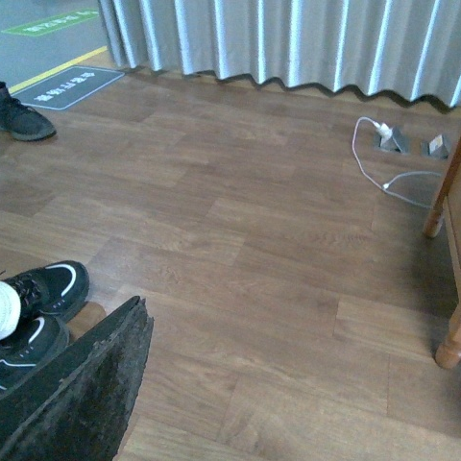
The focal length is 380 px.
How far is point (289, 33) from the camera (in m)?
1.496
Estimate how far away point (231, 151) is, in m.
1.254
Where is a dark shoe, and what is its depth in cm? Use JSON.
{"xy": [4, 114], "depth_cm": 128.6}
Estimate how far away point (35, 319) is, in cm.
64.9
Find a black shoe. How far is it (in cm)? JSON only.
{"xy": [56, 288], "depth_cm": 69.4}
